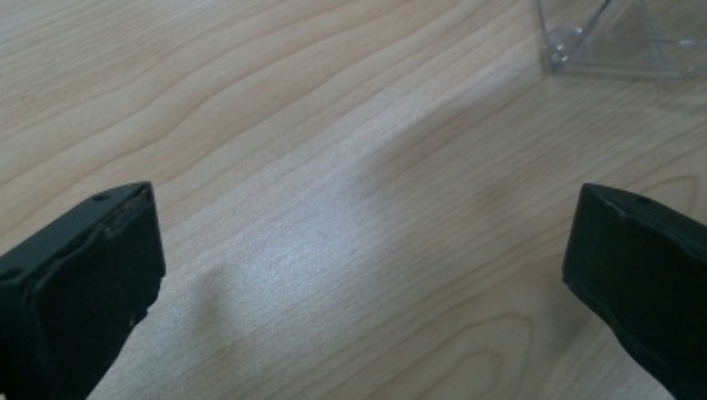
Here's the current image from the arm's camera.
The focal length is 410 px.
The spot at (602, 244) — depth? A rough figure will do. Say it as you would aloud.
Three inches

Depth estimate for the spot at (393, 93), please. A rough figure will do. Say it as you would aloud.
Six inches

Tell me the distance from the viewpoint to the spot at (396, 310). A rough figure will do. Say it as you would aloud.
Five inches

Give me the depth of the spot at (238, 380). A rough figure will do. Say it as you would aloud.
Four inches

